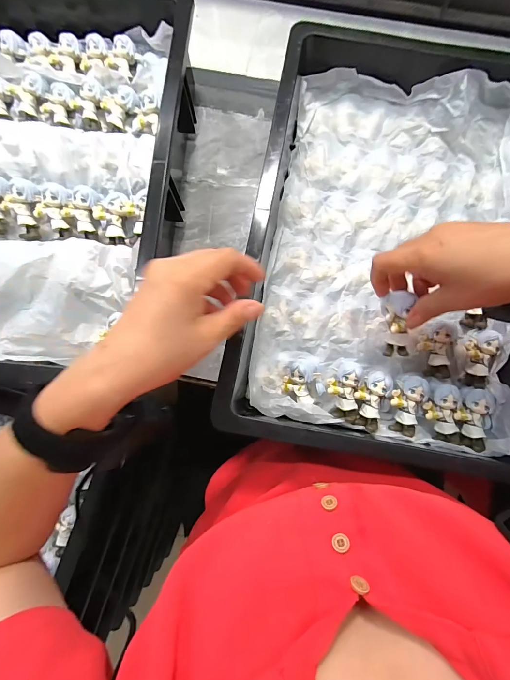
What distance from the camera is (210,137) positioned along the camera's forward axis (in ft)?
1.415

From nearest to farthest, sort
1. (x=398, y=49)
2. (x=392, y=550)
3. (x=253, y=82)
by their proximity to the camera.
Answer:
(x=392, y=550) → (x=398, y=49) → (x=253, y=82)

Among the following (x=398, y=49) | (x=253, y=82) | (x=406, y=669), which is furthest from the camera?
(x=253, y=82)

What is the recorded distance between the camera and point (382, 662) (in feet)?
0.470

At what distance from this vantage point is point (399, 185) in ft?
1.229

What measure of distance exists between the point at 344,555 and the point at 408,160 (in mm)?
415

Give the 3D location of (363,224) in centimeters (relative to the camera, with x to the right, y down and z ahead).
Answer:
(12.6, -12.9, 36.4)

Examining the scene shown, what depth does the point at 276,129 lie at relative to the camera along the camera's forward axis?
1.102 feet

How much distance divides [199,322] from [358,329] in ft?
0.686

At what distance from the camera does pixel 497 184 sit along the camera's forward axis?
1.182 feet

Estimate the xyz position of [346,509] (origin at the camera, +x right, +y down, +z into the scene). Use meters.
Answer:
(0.064, 0.118, 0.205)

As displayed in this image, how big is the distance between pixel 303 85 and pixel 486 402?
0.396 meters

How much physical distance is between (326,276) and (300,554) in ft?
0.895

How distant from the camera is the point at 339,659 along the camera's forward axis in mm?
147

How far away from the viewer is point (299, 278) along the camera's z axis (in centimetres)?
36.3

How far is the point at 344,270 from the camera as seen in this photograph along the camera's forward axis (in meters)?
0.362

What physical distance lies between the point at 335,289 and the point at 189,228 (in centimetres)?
19.4

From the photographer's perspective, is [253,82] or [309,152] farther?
[253,82]

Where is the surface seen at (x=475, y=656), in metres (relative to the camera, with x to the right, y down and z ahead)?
(0.102, 0.146, 0.127)

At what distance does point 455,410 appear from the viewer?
30.3cm

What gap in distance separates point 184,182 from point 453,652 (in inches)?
18.82

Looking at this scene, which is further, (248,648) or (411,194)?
(411,194)
